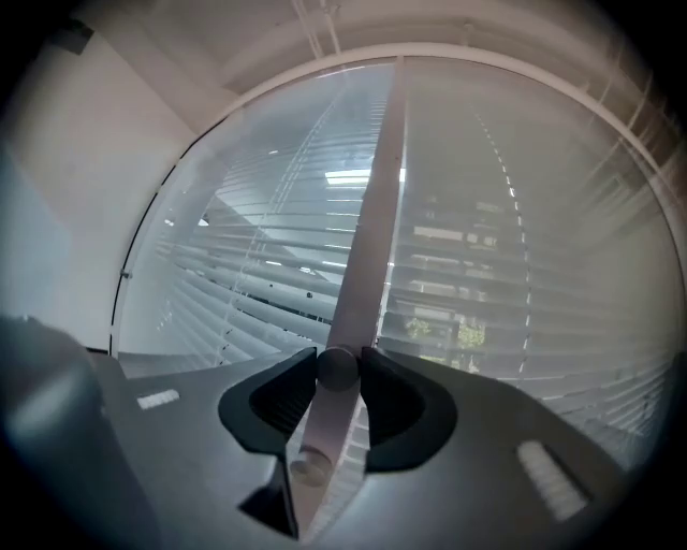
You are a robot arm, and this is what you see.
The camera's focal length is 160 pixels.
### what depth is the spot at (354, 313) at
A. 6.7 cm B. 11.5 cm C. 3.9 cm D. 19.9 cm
B. 11.5 cm

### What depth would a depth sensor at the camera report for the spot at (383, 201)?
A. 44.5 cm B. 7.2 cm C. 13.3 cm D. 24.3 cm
C. 13.3 cm

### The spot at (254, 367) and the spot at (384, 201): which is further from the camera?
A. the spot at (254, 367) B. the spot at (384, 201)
B. the spot at (384, 201)

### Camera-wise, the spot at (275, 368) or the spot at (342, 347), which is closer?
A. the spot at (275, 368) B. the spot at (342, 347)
A. the spot at (275, 368)

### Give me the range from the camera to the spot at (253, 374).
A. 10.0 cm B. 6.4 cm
B. 6.4 cm

